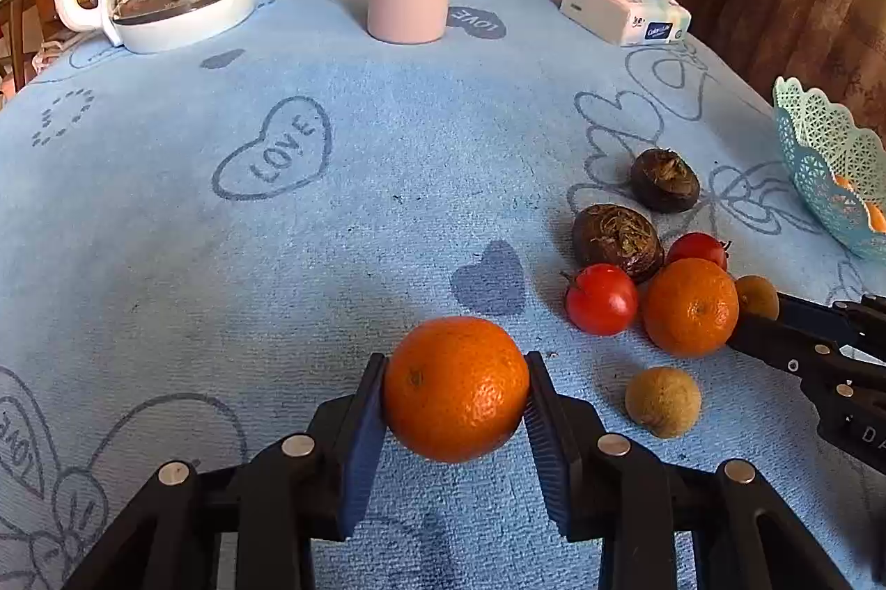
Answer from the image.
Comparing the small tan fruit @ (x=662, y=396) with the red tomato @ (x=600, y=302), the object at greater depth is the red tomato.
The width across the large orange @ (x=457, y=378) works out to 3.5 centimetres.
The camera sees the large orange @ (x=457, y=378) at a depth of 9.5 centimetres.
